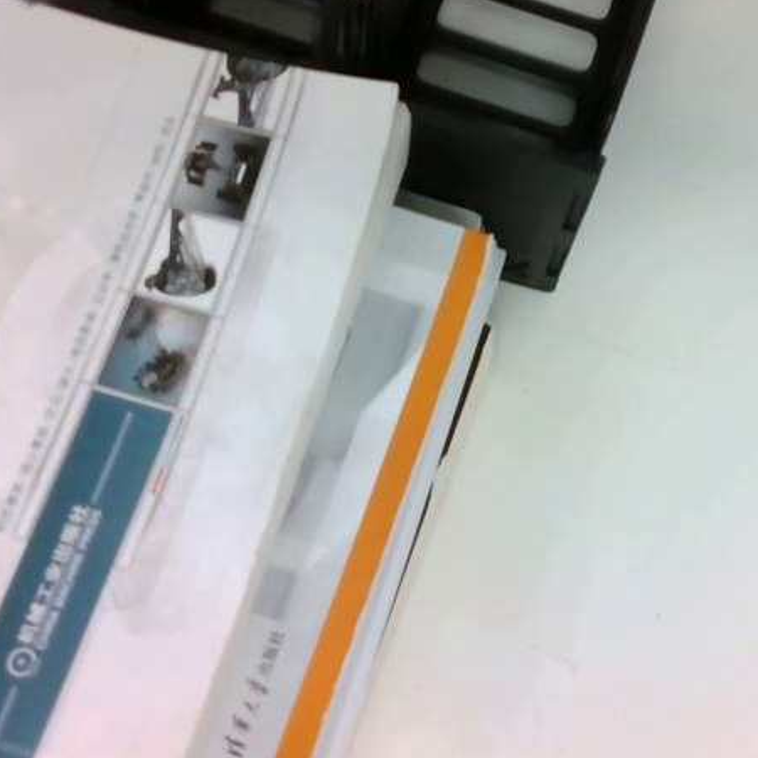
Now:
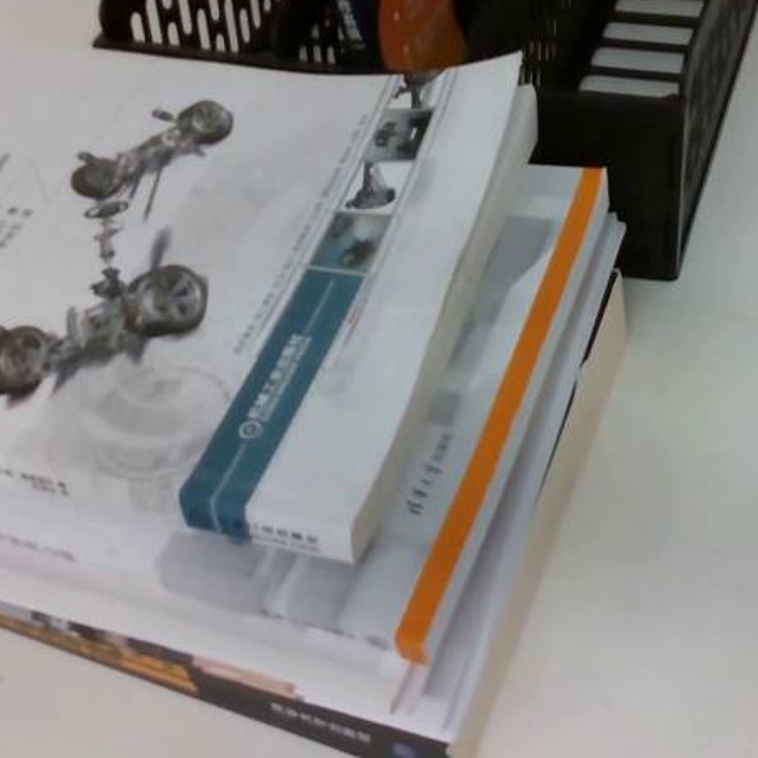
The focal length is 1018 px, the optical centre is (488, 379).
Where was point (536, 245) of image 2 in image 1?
[399, 343]
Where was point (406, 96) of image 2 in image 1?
[231, 99]
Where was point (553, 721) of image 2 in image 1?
out of view
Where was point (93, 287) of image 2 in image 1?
out of view
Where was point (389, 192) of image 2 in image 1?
[208, 272]
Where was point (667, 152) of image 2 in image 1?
[571, 205]
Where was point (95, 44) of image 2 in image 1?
out of view
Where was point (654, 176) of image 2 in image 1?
[550, 218]
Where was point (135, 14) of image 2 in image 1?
out of view
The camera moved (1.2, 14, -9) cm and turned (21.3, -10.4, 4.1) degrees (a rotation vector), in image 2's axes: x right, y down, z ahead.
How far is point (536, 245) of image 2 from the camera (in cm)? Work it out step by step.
In image 1: (399, 343)
Lens distortion: small
Without the rotation = (399, 343) rotated by (-21.3, 10.4, -4.1) degrees = (598, 736)
Disparity in y = 736 − 245 = 491 px
Pixels from centre = 736 − 379 = 357 px
Depth = (focal length × move down − pixels from centre × move ahead) / disparity = (1018 × 14 − 357 × (-9)) / 491 = (14252 − (-3213)) / 491 = 17465 / 491 = 35.6 cm
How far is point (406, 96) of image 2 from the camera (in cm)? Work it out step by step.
In image 1: (231, 99)
Lens distortion: small
Without the rotation = (231, 99) rotated by (-21.3, 10.4, -4.1) degrees = (422, 499)
Disparity in y = 499 − 96 = 403 px
Pixels from centre = 499 − 379 = 120 px
Depth = (focal length × move down − pixels from centre × move ahead) / disparity = (1018 × 14 − 120 × (-9)) / 403 = (14252 − (-1080)) / 403 = 15332 / 403 = 38.0 cm
